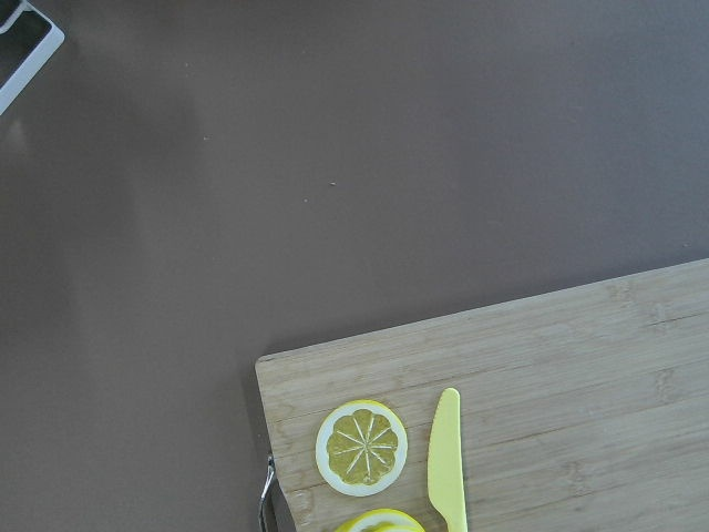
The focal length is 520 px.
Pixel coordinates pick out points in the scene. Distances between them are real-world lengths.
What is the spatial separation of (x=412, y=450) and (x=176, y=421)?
0.154 metres

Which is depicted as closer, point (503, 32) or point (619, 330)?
point (619, 330)

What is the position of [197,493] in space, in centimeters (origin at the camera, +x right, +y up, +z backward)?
(-10.2, -14.6, -33.5)

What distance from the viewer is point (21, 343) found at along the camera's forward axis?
1.098ft

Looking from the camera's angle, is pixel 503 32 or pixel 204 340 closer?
pixel 204 340

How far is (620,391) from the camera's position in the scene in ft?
1.108

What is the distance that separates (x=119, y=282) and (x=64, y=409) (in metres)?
0.089

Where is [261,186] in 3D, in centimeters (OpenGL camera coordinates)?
(-6.3, 5.6, -34.8)

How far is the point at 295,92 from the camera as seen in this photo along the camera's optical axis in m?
0.353

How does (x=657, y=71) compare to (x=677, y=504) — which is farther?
(x=657, y=71)

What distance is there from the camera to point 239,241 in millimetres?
346

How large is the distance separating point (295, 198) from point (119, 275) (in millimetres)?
127

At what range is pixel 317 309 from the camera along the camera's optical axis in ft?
1.134

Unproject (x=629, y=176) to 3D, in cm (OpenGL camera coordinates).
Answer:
(19.3, 6.5, -36.3)

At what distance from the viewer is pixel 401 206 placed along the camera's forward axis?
0.353m

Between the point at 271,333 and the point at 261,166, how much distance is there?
4.42 inches

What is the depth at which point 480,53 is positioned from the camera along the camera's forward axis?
362 millimetres

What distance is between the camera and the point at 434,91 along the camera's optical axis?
1.176 feet

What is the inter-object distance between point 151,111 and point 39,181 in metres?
0.087

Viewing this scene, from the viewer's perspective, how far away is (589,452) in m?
0.336

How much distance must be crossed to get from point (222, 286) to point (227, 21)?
0.596 ft
